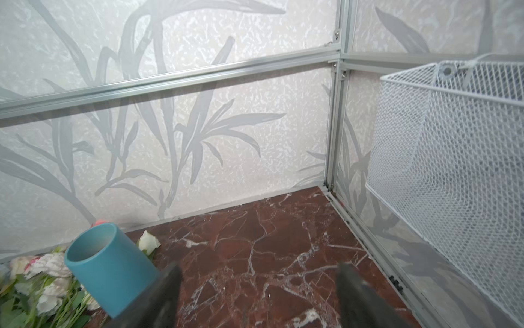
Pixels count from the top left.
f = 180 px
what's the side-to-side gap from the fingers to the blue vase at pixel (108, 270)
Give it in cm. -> 21.8 centimetres to the left
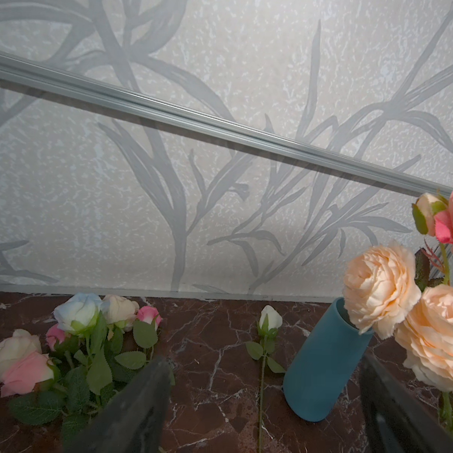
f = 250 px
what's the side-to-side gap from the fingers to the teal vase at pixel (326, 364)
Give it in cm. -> 10.6 centimetres to the right
